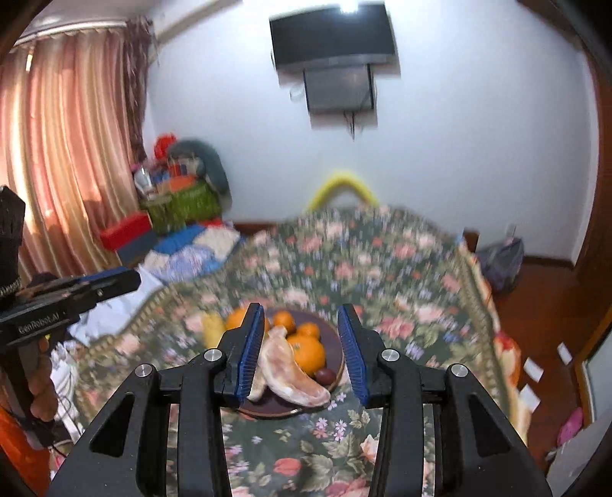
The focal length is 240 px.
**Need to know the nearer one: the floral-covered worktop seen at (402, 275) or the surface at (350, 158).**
The floral-covered worktop seen at (402, 275).

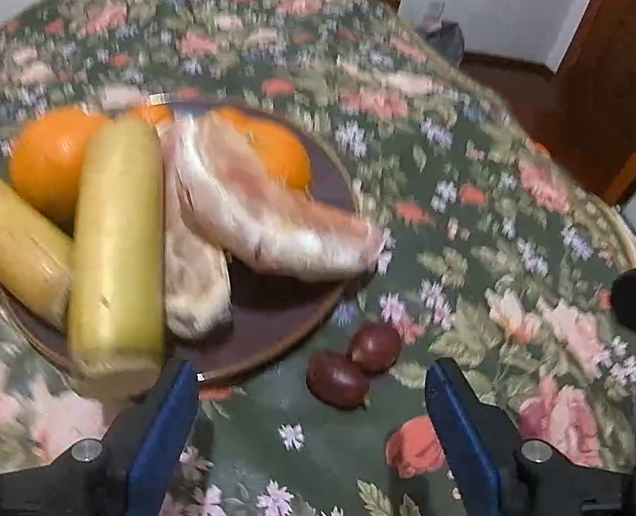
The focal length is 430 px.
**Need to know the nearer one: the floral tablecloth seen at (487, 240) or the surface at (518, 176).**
The floral tablecloth seen at (487, 240).

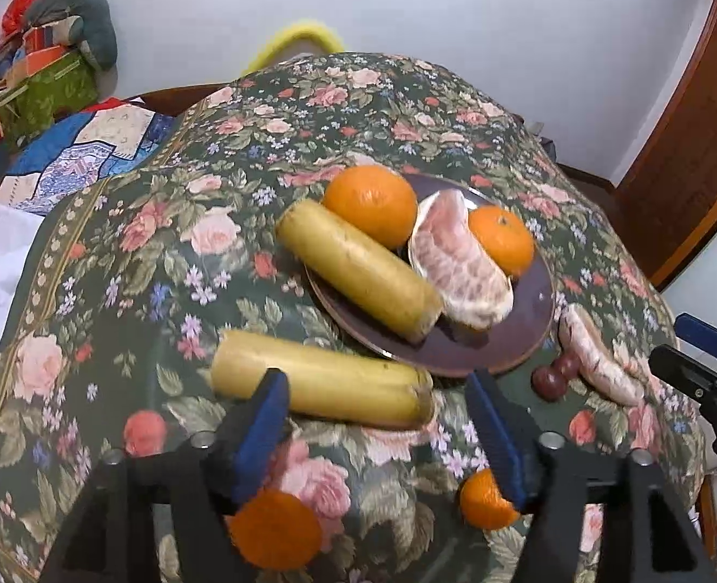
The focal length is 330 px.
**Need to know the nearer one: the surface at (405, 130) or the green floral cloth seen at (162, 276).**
The green floral cloth seen at (162, 276).

